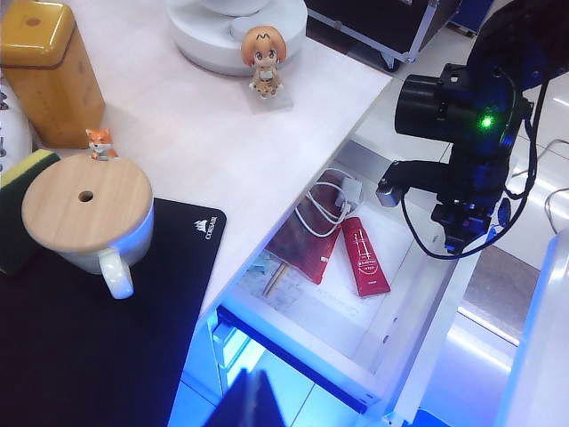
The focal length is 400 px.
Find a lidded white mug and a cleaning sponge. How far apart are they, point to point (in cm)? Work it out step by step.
Lidded white mug: pixel (87, 214), depth ≈ 34.2 cm
Cleaning sponge: pixel (16, 207), depth ≈ 36.6 cm
Offset across the image ≈ 7.7 cm
Depth offset = 36.6 − 34.2 = 2.4 cm
Total distance = √(offset across the image² + depth offset²) = √(7.7² + 2.4²) = 8.1 cm
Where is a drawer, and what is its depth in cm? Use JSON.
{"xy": [331, 313], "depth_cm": 58.3}
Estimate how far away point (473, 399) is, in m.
1.080
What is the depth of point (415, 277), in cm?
62.5
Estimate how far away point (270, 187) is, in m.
0.486
